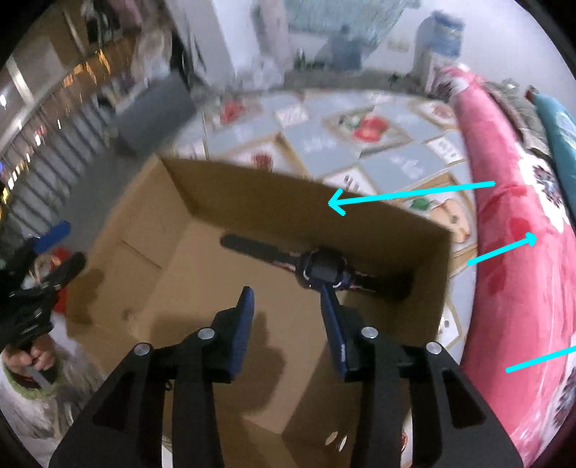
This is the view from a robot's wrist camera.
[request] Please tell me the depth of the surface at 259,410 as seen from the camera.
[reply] 0.180 meters
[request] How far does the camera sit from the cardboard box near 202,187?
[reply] 0.243 meters
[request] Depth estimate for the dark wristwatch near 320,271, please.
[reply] 0.226 meters
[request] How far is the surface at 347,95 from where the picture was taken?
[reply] 0.397 meters
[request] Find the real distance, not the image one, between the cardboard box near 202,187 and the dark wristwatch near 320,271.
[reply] 0.165 meters
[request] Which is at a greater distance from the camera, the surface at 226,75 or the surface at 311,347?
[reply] The surface at 226,75
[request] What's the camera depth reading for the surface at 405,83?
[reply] 1.258 meters
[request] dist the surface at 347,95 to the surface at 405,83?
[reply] 1.515 meters
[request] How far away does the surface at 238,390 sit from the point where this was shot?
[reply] 0.192 meters
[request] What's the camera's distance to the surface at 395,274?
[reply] 0.207 meters
